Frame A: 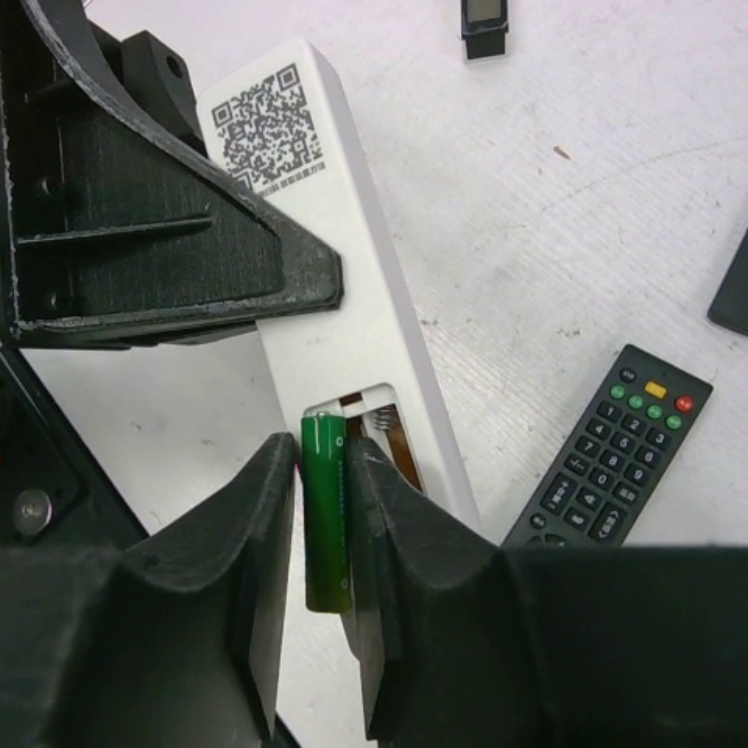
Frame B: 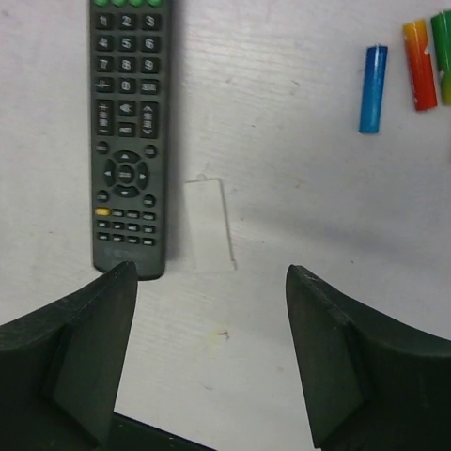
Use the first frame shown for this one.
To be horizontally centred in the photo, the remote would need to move left.
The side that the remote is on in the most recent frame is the left.
